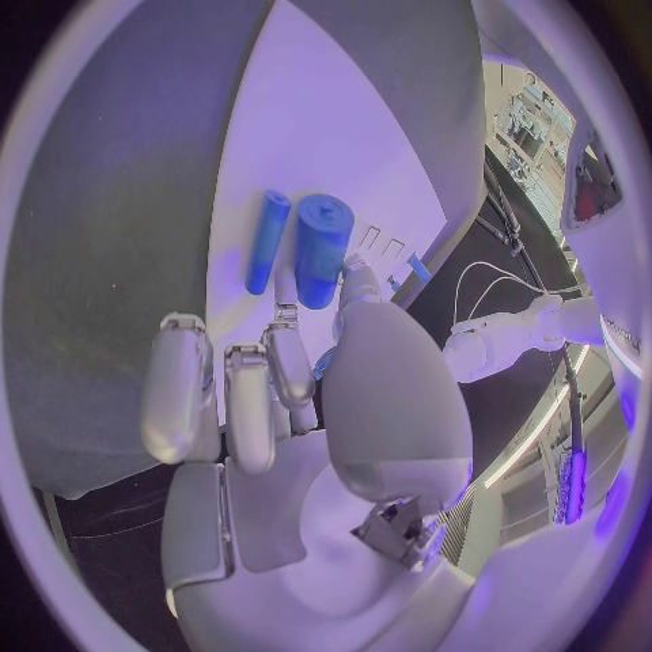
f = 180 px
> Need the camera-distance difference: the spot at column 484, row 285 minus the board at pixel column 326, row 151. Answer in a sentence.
Compared with the board at pixel column 326, row 151, the spot at column 484, row 285 is farther from the lens by 46.8 centimetres.
